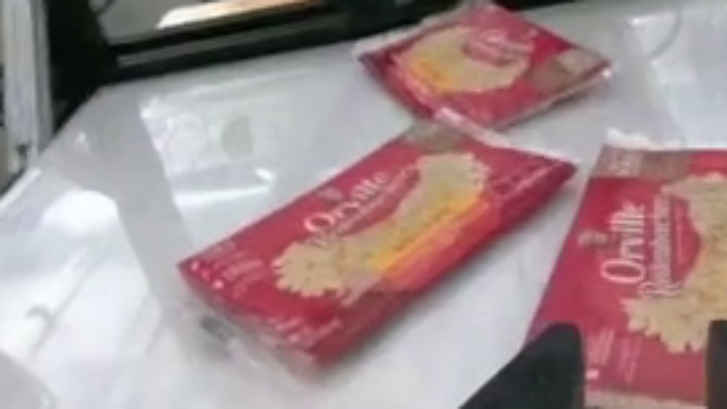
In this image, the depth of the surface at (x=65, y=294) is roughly 45.0cm.
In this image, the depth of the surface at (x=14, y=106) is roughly 62.4cm.
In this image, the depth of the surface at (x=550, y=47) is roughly 52.2cm.
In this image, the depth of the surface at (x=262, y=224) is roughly 42.9cm.
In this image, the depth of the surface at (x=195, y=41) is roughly 72.4cm.
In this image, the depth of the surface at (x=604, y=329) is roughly 30.0cm.
